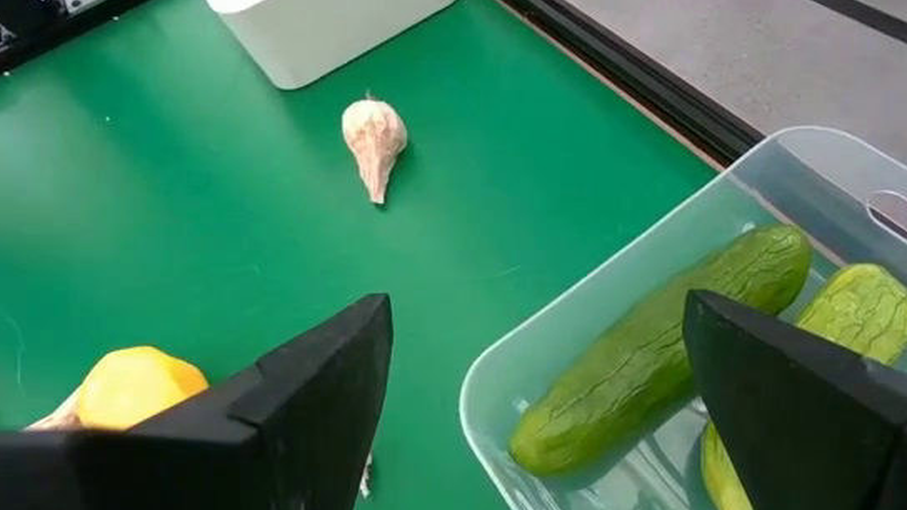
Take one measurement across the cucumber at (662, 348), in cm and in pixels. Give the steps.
True size: about 16.0 cm
Edges: (527, 469), (798, 229)
Apparent size = sqrt((798 - 527)^2 + (469 - 229)^2) = 362 px
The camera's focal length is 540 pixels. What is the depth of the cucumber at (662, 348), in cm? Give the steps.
Distance = focal length * true size / apparent size = 540 * 16.0 / 362 = 23.9 cm
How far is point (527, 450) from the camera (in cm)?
21.6
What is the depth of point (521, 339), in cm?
20.6
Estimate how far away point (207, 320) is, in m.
0.332
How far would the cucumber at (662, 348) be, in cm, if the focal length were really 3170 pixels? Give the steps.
Distance = focal length * true size / apparent size = 3170 * 16.0 / 362 = 140.1 cm
